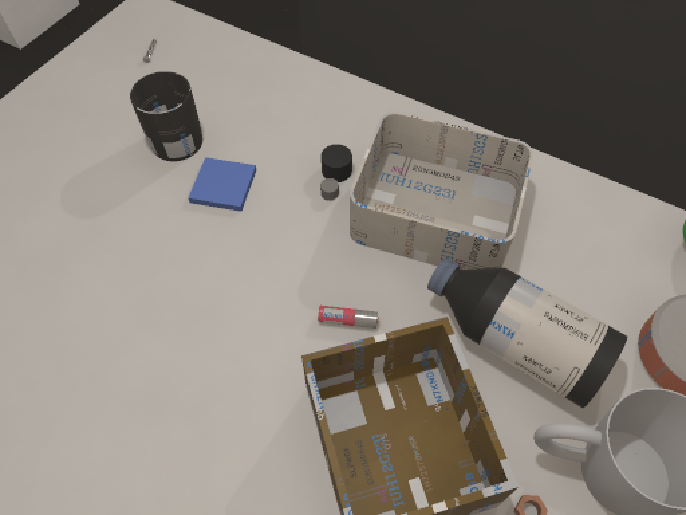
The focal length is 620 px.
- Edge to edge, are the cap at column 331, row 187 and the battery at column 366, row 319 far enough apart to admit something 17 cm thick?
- No.
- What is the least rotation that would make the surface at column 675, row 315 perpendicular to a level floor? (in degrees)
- About 90 deg.
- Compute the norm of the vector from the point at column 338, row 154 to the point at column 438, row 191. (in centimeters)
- About 10 cm.
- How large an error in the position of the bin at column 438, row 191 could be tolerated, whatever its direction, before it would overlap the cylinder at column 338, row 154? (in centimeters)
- About 2 cm.
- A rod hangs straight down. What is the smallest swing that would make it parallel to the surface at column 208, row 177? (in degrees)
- About 90 deg.
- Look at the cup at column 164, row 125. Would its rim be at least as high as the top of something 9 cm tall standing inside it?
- No.
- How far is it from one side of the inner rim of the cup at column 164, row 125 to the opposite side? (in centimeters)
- About 5 cm.
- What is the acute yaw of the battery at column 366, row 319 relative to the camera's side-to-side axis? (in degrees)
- About 7 deg.
